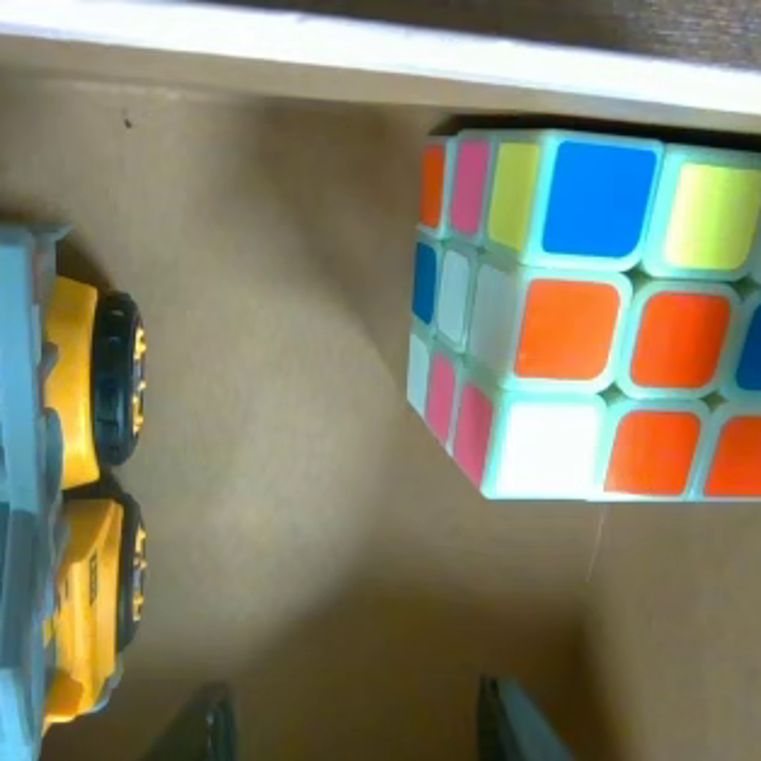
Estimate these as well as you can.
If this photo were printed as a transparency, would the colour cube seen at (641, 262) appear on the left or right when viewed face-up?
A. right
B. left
A.

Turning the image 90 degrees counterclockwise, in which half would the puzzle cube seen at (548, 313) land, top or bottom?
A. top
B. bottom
A.

